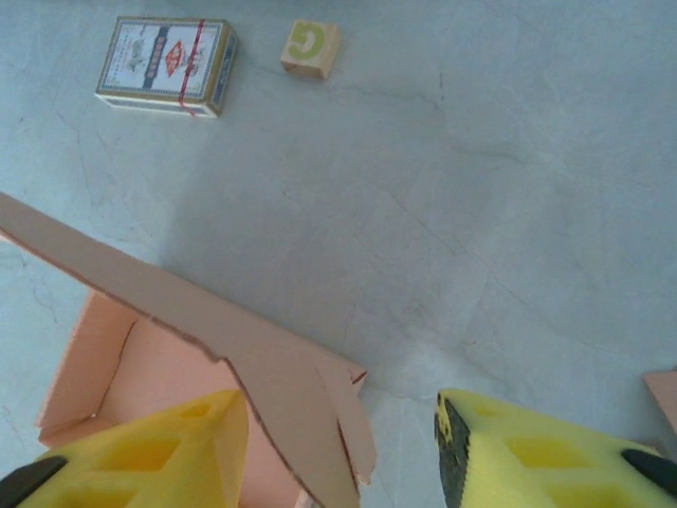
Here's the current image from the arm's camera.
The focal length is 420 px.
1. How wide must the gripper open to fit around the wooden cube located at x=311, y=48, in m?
0.032
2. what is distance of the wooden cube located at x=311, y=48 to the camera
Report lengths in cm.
25.4
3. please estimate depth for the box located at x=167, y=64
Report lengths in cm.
27.1
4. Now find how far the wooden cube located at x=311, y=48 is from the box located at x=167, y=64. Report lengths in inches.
3.8
